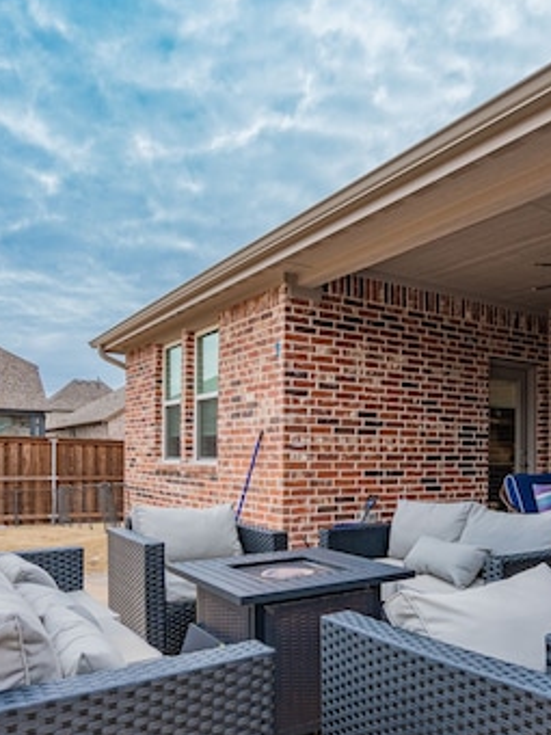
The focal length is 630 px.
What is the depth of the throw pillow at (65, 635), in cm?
147.3
